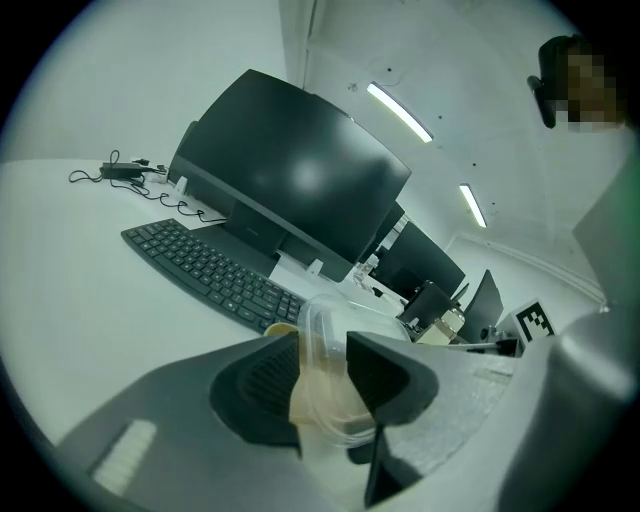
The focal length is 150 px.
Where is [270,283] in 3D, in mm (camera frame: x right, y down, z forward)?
(-101, 54, 292)

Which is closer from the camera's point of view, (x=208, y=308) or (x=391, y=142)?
(x=208, y=308)

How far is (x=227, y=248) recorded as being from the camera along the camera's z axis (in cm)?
31.6

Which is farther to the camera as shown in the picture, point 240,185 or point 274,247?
point 274,247

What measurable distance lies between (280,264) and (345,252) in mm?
200

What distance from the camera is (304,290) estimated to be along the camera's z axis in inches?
15.63

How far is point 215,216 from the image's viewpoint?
16.59 inches

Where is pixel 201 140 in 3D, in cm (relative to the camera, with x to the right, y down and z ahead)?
(-27.8, -27.2, 24.4)

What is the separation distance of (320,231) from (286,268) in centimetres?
17.4

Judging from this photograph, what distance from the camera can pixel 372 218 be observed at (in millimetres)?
350

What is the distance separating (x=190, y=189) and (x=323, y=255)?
0.530m

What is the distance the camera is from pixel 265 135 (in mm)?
270

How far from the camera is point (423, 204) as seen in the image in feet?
8.846

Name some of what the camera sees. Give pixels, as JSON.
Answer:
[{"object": "container", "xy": [336, 371]}]

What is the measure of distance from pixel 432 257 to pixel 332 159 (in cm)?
80.9

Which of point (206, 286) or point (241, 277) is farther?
point (241, 277)

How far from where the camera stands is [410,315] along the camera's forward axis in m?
0.663

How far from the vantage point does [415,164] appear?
2.413 m
